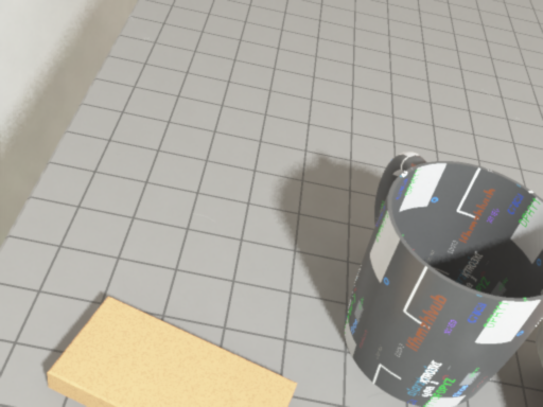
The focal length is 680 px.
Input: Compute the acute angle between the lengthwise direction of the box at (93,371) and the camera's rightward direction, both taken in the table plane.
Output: 22 degrees
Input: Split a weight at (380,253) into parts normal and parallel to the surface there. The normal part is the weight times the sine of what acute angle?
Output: 0 degrees
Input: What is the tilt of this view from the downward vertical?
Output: 48 degrees
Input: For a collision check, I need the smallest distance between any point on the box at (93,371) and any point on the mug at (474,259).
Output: 34 mm
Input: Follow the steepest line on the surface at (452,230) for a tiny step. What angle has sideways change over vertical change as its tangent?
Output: 2 degrees
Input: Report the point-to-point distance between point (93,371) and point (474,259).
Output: 177 mm
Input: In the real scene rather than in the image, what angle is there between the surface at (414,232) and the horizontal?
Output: 88 degrees
